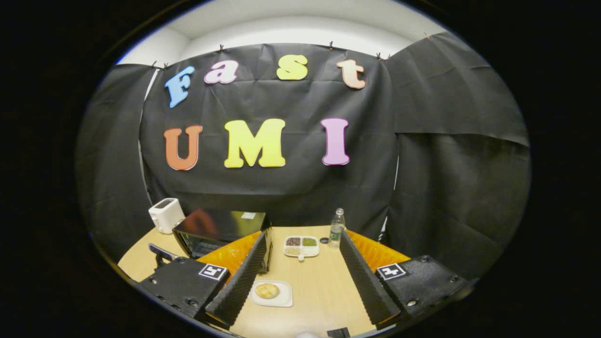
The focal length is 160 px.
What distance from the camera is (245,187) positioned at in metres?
0.822

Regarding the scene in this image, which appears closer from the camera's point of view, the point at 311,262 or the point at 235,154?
the point at 311,262

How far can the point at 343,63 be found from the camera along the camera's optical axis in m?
0.790

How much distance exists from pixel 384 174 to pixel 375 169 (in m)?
0.073

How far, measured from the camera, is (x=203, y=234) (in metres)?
0.387

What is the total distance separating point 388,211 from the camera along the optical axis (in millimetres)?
917

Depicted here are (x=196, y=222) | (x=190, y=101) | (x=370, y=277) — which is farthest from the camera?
(x=190, y=101)

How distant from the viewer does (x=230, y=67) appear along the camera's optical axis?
71.2 cm

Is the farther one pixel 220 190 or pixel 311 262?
pixel 220 190

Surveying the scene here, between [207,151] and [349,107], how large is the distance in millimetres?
884

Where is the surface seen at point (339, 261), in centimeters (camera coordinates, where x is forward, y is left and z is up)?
(50.8, -16.1, -43.2)

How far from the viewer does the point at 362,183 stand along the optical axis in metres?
0.886

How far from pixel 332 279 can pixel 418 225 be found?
601 millimetres

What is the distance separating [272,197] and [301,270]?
482 mm

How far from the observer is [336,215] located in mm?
595

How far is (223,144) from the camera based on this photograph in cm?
78.4

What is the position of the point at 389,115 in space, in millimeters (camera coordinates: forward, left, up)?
(840, -592, 412)

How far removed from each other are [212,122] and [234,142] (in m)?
0.208

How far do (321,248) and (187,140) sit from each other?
100.2 centimetres

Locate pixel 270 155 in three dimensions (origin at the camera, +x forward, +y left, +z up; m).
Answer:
(0.826, 0.164, 0.085)

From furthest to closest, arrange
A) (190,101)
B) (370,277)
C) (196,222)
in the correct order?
(190,101)
(196,222)
(370,277)

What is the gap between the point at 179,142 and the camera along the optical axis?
0.713m

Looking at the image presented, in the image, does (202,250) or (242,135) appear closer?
(202,250)
